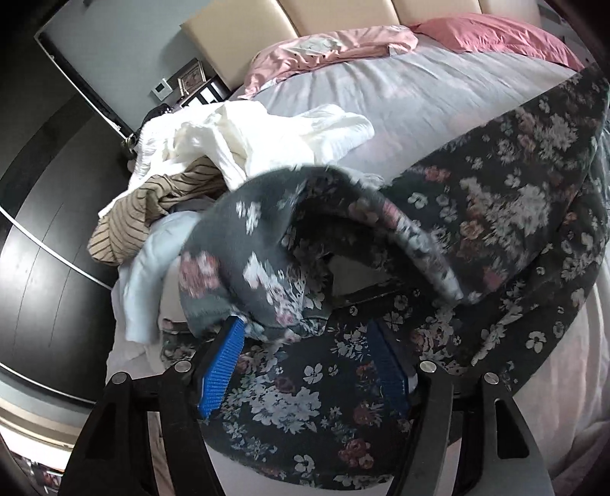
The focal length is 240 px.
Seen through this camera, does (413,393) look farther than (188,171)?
No

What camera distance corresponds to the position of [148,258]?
7.68 inches

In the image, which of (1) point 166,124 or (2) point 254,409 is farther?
(1) point 166,124

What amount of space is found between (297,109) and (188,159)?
28.3cm

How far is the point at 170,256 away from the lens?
210mm

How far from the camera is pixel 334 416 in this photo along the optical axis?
15.2 centimetres

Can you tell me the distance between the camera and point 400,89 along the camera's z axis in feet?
1.066

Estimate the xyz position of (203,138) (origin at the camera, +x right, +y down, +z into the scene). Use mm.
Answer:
(-122, -149, 237)

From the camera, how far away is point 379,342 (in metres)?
0.093

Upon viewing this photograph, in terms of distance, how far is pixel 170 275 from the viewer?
0.198 meters

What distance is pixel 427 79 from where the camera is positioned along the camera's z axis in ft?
1.030

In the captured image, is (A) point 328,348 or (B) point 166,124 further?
(B) point 166,124

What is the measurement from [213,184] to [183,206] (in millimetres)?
49

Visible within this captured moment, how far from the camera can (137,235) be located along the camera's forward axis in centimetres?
23.4

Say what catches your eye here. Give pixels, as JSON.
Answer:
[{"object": "dark grey floral-print fabric garment", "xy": [495, 183]}]

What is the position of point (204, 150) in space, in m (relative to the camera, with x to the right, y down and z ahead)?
(-0.119, -0.133, 0.237)

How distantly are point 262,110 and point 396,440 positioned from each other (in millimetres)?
408

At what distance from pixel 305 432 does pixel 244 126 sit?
0.308 meters
